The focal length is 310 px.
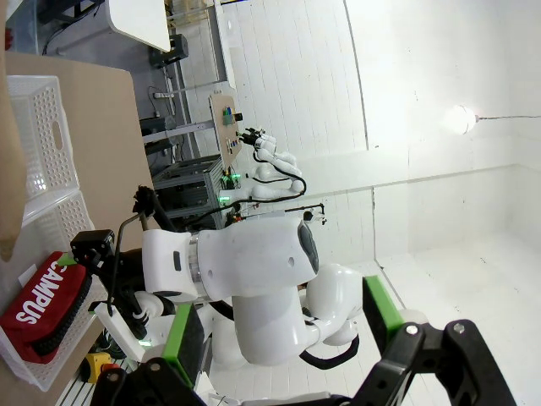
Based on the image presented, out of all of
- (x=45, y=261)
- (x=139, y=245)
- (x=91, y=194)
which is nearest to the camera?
(x=45, y=261)

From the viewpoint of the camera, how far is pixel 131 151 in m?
0.840

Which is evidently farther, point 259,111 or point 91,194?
point 259,111

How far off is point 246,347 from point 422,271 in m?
4.297

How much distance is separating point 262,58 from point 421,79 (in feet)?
7.238

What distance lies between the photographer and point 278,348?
1.208 ft

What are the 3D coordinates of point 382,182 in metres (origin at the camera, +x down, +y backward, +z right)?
(-0.369, -4.231, 1.607)

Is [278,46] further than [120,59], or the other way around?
[278,46]

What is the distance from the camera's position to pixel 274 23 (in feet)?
11.809

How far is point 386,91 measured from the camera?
148.45 inches

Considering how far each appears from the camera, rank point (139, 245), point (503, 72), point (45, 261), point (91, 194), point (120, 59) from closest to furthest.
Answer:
1. point (45, 261)
2. point (91, 194)
3. point (139, 245)
4. point (120, 59)
5. point (503, 72)

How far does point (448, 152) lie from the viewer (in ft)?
12.855

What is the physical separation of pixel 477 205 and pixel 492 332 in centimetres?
226.2

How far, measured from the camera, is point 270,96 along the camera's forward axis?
397.6cm

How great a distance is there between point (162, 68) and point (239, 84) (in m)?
1.068

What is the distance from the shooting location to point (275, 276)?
1.072 ft

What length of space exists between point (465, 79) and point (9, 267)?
4885 mm

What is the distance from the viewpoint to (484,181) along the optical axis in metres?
3.953

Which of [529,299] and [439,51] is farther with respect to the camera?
[439,51]

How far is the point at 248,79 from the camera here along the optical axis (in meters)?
3.906

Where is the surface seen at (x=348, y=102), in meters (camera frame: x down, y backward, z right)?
(-1.419, -3.901, 1.047)

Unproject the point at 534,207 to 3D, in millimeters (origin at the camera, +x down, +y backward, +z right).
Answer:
(-4, -3455, 4041)

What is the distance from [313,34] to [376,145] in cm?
176.3
